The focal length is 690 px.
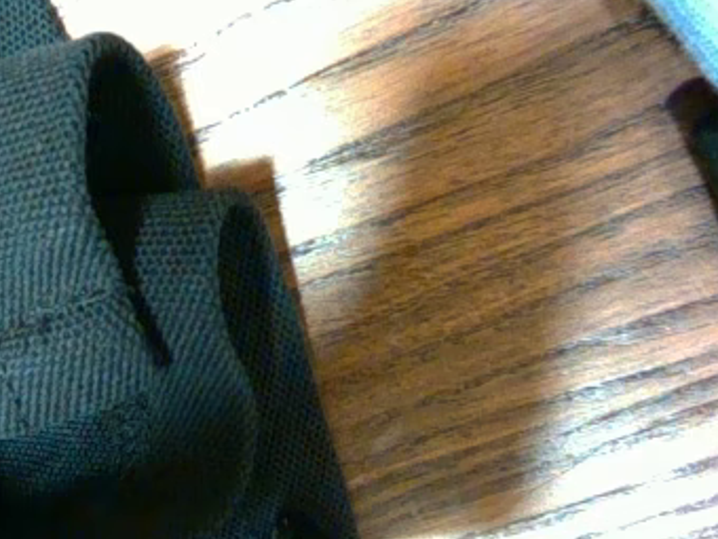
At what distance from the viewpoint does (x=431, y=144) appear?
0.082m

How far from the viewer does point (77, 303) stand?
2.56 inches

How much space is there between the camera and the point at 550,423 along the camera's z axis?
0.091 metres

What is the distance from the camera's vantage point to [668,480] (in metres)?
0.093

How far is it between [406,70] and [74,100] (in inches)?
1.45

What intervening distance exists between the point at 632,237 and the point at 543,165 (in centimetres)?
1.3

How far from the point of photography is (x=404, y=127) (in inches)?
3.20

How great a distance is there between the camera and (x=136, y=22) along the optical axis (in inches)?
3.08

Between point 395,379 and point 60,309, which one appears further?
point 395,379

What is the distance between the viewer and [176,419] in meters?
0.078

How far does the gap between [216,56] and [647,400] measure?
6.6 centimetres

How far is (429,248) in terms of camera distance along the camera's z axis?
0.085 m

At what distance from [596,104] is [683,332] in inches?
1.13

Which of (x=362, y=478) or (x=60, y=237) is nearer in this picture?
(x=60, y=237)

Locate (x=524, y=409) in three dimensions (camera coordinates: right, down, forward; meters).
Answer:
(0.020, 0.018, 0.091)

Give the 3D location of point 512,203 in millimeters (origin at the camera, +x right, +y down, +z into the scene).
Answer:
(17, -7, 84)

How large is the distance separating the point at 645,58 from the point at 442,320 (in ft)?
0.116

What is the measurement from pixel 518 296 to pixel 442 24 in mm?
33

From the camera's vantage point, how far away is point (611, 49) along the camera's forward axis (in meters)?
0.079

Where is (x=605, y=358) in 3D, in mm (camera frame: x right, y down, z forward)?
(29, 11, 89)
